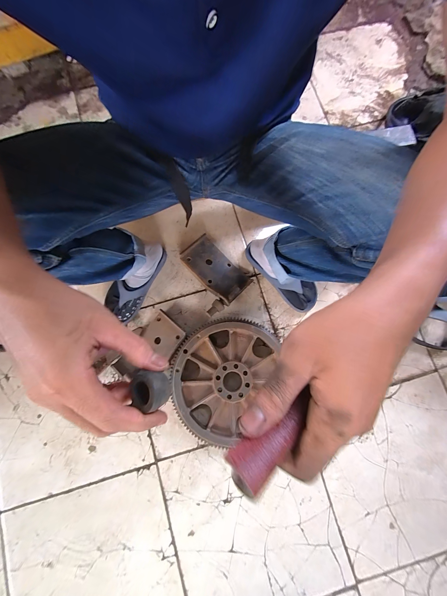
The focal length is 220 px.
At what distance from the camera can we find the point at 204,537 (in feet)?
1.79

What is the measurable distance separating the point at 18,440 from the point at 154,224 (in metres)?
0.69

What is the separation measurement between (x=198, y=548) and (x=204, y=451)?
21.1 cm

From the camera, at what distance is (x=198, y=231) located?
692 millimetres

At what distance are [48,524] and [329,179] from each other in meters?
0.94

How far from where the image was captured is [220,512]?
0.56 meters

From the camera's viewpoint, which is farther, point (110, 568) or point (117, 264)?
point (110, 568)

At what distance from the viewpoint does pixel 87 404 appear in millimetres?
142

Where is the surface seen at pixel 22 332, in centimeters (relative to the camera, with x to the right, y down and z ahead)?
(-12.9, 2.2, 14.2)

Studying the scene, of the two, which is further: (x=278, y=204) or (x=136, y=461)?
(x=136, y=461)

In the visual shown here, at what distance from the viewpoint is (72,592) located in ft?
1.68

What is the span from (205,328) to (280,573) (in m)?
0.62

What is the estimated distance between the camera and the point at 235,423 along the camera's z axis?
1.833 ft

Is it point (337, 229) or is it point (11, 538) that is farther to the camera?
point (11, 538)

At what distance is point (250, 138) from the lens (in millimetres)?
358

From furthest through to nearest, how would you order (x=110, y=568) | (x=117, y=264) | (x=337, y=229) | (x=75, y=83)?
(x=75, y=83) → (x=110, y=568) → (x=117, y=264) → (x=337, y=229)

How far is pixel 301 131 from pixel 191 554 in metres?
0.91

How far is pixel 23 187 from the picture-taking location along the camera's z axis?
0.807 ft

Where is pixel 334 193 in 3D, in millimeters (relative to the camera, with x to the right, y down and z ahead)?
(140, -132, 278)

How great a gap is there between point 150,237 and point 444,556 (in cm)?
113.3

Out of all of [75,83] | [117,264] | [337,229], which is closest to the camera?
[337,229]

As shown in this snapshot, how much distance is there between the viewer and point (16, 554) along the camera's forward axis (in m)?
0.53

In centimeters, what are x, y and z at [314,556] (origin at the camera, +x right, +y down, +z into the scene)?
(22.3, 63.3, 54.1)
